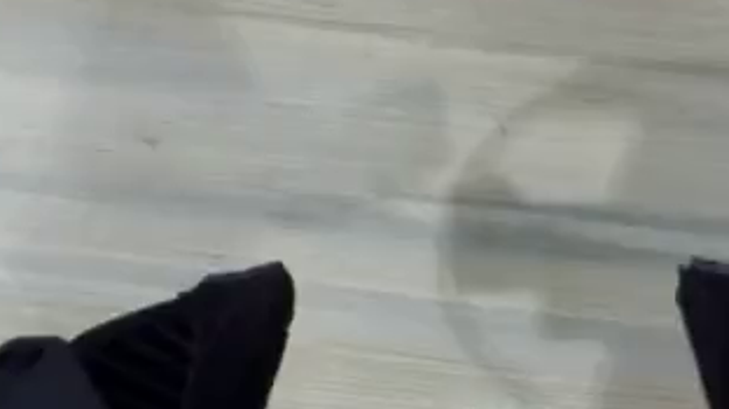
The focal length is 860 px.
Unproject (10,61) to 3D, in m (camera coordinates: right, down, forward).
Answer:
(-0.199, -0.081, 0.520)

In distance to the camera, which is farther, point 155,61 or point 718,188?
point 155,61

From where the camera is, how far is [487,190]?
1.588 feet

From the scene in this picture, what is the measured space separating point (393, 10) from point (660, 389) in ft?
0.87

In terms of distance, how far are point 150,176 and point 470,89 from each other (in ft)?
0.63

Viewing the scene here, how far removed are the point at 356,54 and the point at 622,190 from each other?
0.554ft

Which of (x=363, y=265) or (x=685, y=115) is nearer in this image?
(x=685, y=115)

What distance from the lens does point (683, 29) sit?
0.46 meters

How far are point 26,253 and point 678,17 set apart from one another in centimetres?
39.9

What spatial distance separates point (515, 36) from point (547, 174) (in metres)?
0.08

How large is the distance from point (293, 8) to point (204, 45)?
5.5 cm

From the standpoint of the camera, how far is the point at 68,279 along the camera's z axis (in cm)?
53.0

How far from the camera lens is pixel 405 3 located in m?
0.48

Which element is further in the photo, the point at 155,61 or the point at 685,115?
the point at 155,61

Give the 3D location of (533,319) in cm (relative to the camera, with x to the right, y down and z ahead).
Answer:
(9.9, 6.7, 48.8)

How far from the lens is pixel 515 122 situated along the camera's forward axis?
0.48 metres

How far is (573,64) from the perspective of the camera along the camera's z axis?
1.536 ft

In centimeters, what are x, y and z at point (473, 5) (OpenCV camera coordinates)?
(6.1, -11.1, 47.4)

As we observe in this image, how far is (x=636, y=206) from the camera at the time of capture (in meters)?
0.47

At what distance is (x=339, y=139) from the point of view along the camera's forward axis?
494mm

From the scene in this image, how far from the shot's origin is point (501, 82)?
1.561 feet
